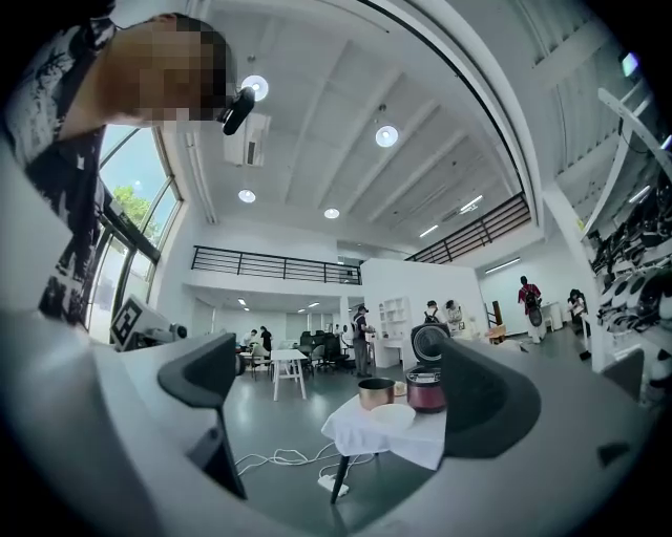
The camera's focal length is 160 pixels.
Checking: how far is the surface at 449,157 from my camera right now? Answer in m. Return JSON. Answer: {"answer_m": 4.33}
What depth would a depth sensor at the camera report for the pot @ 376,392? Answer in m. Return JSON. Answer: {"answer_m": 0.71}
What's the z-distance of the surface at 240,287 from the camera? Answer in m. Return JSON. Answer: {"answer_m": 4.40}
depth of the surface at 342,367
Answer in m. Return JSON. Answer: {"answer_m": 4.13}
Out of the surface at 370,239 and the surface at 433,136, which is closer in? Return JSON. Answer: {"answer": "surface at 433,136"}
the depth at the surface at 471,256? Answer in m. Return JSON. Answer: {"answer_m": 3.73}
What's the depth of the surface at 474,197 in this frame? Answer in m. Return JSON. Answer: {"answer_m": 5.71}
